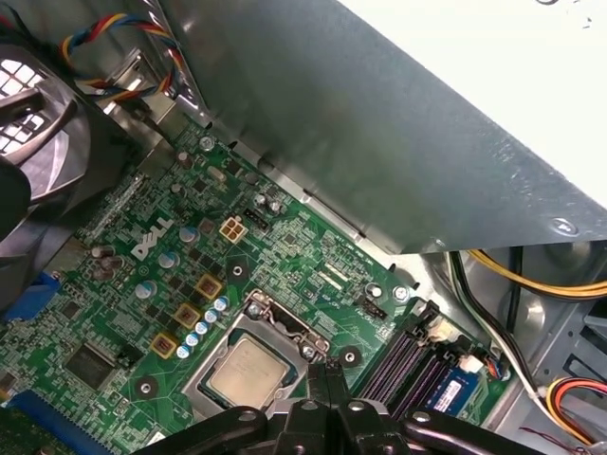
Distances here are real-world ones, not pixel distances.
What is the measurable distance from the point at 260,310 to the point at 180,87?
126 millimetres

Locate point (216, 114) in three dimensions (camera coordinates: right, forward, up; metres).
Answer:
(-0.046, 0.198, 0.063)

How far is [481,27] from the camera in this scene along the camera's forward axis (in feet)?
0.219

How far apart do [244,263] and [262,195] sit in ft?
0.123

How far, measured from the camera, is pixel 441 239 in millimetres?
136

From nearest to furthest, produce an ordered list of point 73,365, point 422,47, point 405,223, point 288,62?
point 422,47, point 288,62, point 405,223, point 73,365

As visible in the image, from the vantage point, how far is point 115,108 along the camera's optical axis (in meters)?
0.159

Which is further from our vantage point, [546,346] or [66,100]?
[546,346]

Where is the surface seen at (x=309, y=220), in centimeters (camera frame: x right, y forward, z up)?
(0.3, 20.6, 0.6)

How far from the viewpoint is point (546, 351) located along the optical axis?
0.704ft

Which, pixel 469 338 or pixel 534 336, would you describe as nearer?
pixel 469 338

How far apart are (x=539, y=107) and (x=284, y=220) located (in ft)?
0.488

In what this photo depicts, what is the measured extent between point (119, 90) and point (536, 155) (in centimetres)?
15.8

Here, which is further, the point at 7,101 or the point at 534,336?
the point at 534,336

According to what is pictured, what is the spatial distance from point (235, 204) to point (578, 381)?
0.191 metres

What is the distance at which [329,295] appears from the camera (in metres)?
0.203

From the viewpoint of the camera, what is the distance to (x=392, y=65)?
2.82 inches

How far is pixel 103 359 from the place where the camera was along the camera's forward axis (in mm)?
190

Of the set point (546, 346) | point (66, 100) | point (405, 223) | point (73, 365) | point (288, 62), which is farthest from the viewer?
point (546, 346)

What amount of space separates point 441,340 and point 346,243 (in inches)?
2.73

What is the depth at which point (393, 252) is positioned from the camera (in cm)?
20.3

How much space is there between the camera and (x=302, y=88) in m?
0.106

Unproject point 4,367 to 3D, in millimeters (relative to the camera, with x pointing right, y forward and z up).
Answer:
(-151, 186, -68)
